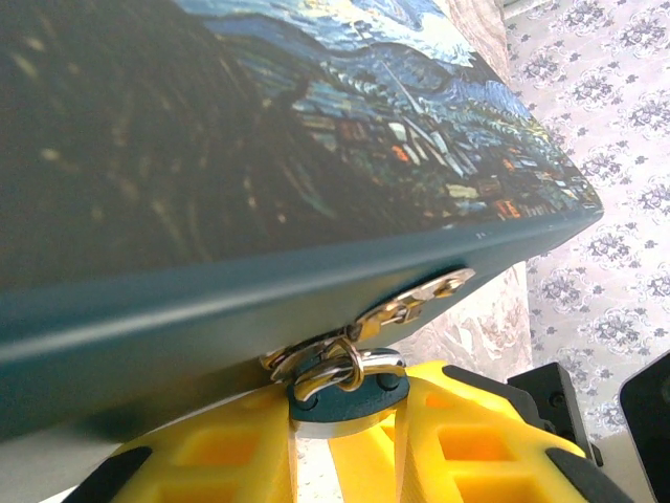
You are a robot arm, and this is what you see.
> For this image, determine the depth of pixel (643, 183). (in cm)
53.4 centimetres
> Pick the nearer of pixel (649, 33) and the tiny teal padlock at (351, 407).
the tiny teal padlock at (351, 407)
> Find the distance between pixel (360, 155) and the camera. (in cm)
6.6 centimetres
